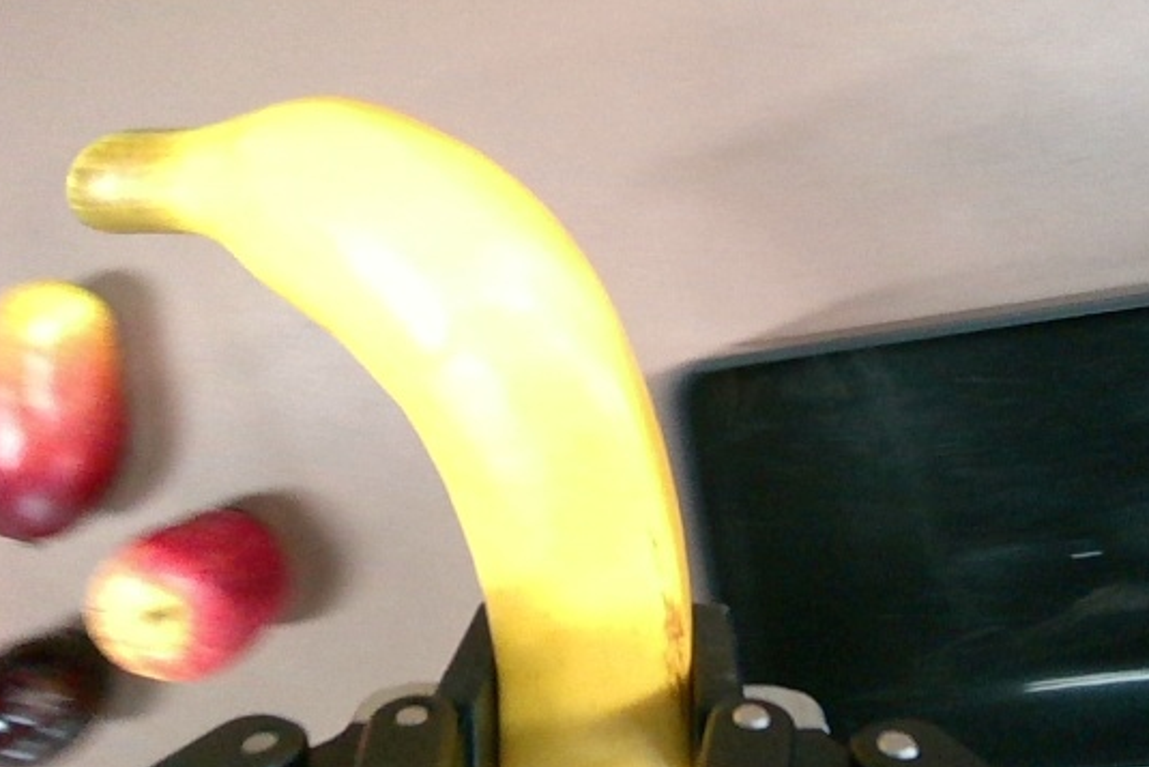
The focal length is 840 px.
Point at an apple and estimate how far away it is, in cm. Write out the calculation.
Location: (185, 591)
Edge pixels: (159, 529), (221, 669)
Apparent size = √((221 − 159)² + (669 − 529)²) = 153 px
Actual size ≈ 6.6 cm
Depth = focal length × actual size ÷ apparent size = 840 × 6.6 ÷ 153 = 36.2 cm
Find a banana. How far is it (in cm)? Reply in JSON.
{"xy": [497, 398], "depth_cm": 12.0}
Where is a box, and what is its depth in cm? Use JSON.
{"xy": [1034, 548], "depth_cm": 36.4}
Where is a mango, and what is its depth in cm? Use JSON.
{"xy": [41, 409], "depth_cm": 35.6}
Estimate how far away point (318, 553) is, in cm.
40.6
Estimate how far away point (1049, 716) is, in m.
0.375
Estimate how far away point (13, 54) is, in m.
0.385
